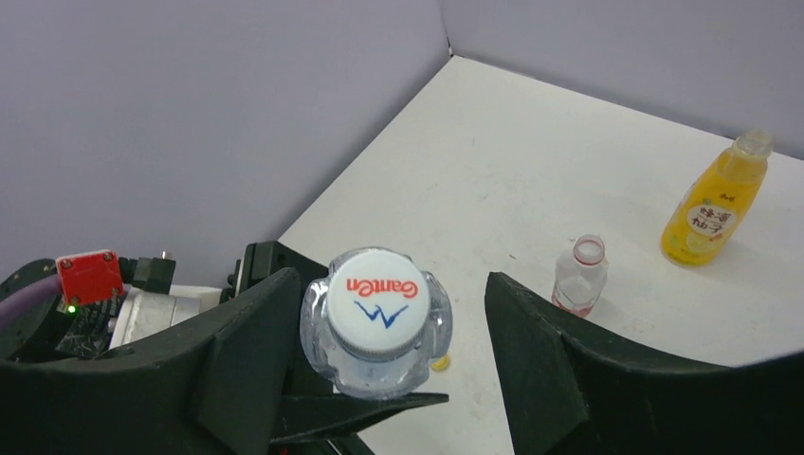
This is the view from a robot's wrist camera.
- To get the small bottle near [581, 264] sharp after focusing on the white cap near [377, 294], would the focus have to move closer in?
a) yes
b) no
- b
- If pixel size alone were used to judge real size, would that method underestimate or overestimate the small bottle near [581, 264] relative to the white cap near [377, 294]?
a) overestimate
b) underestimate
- b
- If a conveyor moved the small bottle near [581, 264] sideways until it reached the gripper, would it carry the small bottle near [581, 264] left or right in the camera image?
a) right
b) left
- b
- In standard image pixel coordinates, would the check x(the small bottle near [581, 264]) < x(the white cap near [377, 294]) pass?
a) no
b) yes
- a
